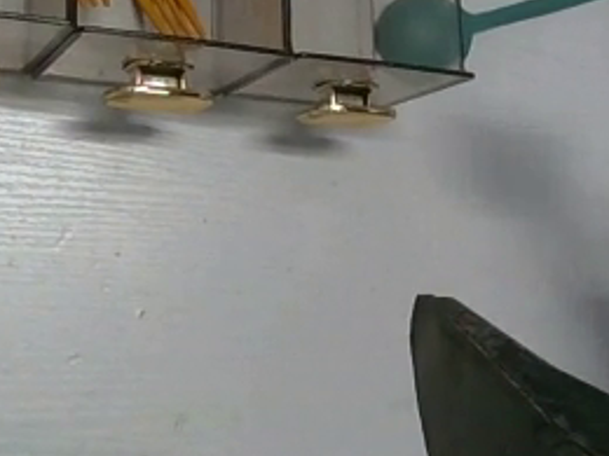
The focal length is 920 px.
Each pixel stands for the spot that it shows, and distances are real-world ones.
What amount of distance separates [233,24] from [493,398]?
287mm

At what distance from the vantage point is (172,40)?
30.0 cm

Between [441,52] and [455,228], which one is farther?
[455,228]

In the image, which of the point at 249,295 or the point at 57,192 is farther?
the point at 249,295

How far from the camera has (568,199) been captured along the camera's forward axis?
471 millimetres

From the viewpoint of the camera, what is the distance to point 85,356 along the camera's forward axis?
0.344m

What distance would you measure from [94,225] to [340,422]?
13.5 cm

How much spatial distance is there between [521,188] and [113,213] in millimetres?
207

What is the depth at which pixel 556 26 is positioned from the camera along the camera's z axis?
1.569ft

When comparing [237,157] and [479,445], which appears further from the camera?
[237,157]

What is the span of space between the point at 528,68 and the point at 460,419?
370 mm

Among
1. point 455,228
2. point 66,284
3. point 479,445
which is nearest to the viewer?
point 479,445

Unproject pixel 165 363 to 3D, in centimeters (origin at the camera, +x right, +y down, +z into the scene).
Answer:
(-5.5, 5.3, 35.9)

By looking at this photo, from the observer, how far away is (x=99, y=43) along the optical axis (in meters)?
0.298

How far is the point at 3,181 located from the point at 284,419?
15.0 centimetres

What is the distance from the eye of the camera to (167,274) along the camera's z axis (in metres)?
0.363

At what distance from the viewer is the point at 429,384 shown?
14.2cm

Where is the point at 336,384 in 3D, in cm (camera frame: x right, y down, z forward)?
(1.3, 6.7, 39.6)

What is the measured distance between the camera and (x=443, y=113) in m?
0.438

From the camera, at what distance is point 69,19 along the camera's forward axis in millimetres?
288

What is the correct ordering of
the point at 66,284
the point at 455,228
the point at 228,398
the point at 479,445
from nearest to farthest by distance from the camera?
the point at 479,445 < the point at 66,284 < the point at 228,398 < the point at 455,228

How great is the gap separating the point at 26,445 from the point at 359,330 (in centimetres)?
15.0

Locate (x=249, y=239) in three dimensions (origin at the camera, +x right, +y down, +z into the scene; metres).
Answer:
(-0.023, 0.005, 0.382)
